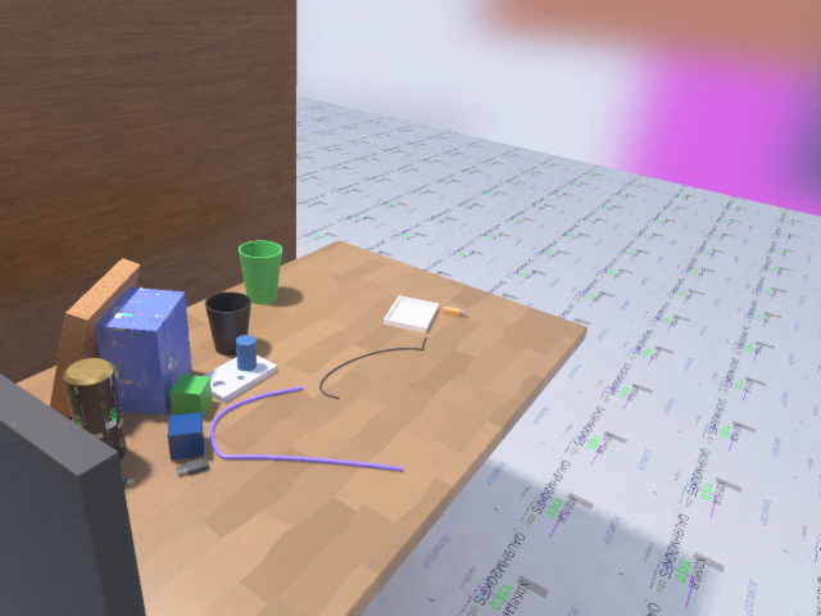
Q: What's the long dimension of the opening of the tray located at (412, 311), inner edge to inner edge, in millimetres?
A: 96 mm.
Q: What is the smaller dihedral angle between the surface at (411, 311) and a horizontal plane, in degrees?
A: 0 degrees.
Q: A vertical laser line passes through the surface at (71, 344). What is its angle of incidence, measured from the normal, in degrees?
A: 90 degrees.
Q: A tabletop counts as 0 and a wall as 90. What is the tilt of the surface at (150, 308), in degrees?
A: 0 degrees.
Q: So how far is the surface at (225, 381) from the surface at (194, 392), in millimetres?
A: 80 mm.
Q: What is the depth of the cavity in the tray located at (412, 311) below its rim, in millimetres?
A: 9 mm.
